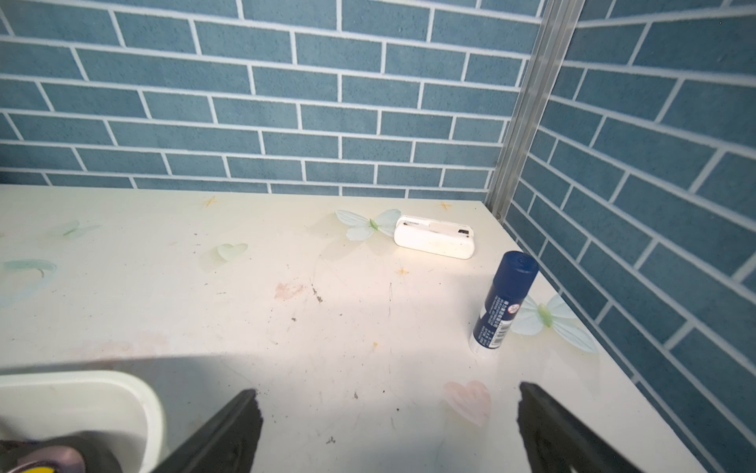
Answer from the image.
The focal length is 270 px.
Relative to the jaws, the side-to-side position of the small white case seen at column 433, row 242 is 6.8 cm right.
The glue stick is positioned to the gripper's right.
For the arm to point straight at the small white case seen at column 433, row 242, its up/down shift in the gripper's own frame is 6.4 cm down.
